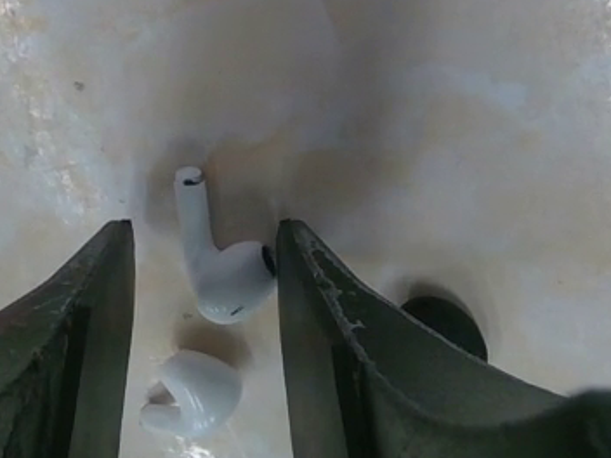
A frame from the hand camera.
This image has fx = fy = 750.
Question: how wide the white earbud at (x=202, y=382) is? Give it in cm.
Answer: About 1.6 cm.

Question: What's the z-distance of the white earbud at (x=202, y=382) from the camera? Give it in cm.
Answer: About 16.2 cm.

